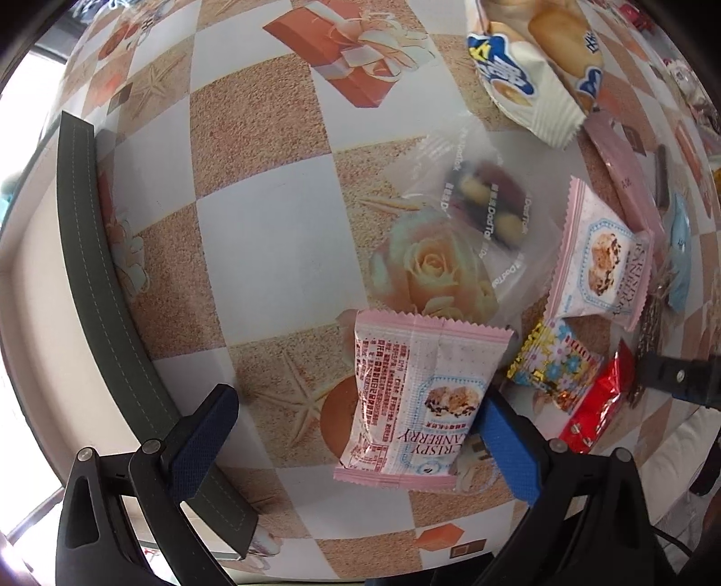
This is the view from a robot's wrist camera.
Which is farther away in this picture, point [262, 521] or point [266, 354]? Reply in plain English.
Between point [262, 521] and point [266, 354], the one lying at greater depth is point [262, 521].

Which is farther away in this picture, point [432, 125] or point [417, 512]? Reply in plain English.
Between point [432, 125] and point [417, 512], the one lying at greater depth is point [417, 512].

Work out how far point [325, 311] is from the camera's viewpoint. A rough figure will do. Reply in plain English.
The range from the camera to point [325, 311] is 9 centimetres.

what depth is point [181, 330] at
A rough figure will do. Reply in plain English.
From the lens, point [181, 330] is about 10 centimetres away.

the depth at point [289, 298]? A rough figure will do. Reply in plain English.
Judging by eye, point [289, 298] is 9 centimetres from the camera.

